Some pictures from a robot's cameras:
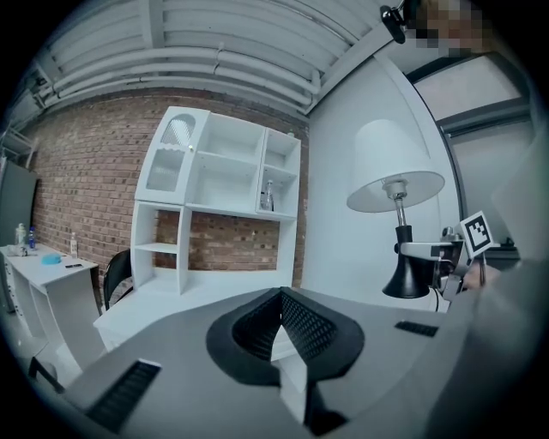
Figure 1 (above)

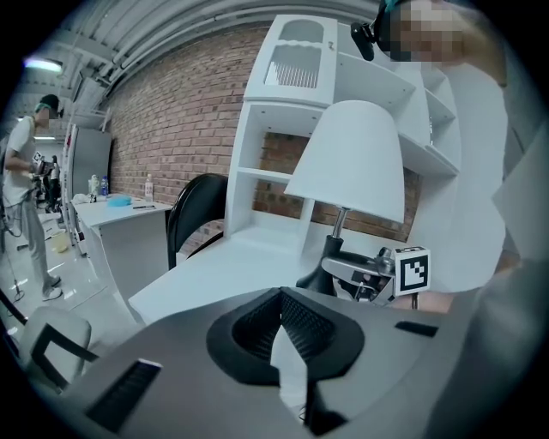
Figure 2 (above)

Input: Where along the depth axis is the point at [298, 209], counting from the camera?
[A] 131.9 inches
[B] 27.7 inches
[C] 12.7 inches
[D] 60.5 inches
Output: B
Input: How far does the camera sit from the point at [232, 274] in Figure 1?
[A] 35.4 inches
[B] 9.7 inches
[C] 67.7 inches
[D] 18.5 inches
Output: A
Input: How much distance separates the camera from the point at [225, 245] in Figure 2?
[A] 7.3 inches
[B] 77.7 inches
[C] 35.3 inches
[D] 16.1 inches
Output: D
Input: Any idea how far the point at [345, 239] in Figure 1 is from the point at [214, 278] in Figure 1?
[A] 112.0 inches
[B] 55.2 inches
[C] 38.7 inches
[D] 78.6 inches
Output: C
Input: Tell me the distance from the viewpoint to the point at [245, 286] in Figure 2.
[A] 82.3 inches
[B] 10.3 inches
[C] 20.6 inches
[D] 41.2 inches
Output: B
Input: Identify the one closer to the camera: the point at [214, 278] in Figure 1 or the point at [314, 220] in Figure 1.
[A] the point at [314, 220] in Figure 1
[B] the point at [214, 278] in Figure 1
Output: B
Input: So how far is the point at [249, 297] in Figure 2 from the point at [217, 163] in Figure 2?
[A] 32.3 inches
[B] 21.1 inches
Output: A
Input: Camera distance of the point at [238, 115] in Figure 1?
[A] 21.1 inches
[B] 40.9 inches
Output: B
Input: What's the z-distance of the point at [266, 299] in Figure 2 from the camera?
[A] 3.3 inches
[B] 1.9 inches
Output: A
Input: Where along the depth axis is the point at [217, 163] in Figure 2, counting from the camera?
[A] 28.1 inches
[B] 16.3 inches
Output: A
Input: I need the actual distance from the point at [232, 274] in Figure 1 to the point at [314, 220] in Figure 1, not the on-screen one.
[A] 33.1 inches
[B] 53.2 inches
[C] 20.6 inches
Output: A
